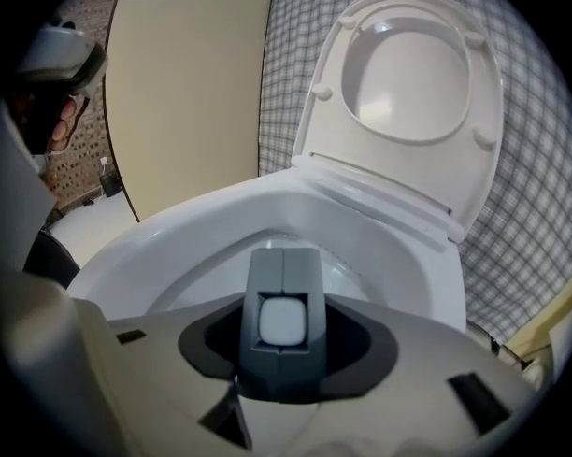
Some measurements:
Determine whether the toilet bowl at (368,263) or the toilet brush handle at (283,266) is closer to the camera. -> toilet brush handle
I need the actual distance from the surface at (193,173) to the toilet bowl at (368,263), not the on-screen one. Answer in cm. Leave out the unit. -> 93.8
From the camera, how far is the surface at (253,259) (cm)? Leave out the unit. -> 9.7
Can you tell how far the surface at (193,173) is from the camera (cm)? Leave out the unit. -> 71.7
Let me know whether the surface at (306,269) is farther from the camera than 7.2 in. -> No
